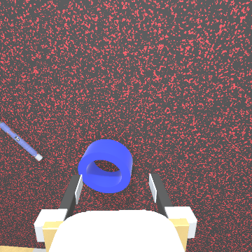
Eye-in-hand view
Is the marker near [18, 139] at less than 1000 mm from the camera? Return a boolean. true
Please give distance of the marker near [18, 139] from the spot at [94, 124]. 193 mm
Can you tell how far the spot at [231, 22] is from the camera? 252 mm
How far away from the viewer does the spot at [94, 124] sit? 360 mm
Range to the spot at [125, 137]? 366 mm
